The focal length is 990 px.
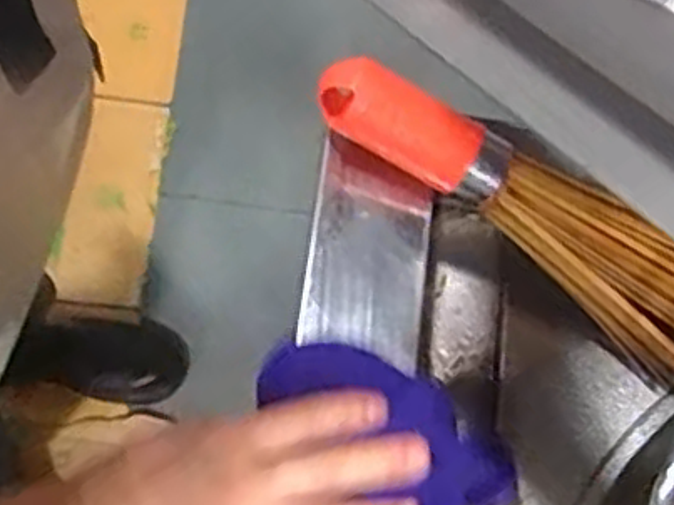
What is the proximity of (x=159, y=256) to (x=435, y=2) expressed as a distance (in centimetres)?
114.3

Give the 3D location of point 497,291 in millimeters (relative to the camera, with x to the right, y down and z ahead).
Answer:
(107, 26, 658)

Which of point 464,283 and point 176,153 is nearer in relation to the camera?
point 464,283

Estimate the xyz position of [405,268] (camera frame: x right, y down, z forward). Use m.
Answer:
(0.040, 0.009, 0.573)

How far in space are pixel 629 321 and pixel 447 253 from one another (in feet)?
0.44

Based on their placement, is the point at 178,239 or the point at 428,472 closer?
the point at 428,472

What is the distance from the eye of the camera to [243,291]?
1412mm

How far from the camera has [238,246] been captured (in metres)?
1.43

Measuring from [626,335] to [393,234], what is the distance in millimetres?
157

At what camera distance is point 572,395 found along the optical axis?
619 millimetres

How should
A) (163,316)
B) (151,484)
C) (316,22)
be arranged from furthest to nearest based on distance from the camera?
(316,22) → (163,316) → (151,484)

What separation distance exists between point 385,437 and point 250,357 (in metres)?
0.88

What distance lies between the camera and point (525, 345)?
0.64 meters

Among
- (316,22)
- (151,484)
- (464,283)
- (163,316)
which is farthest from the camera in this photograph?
(316,22)

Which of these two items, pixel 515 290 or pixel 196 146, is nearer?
pixel 515 290

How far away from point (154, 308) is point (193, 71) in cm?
38.2

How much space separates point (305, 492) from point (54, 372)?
35.76 inches

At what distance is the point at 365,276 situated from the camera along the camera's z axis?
1.864 ft

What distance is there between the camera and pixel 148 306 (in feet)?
4.56

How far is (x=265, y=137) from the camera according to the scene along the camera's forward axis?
150.1cm

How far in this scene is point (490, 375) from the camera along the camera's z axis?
0.63m

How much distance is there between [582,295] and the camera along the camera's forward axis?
0.59 metres

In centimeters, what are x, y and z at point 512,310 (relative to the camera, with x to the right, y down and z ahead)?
(11.6, 3.8, 65.3)
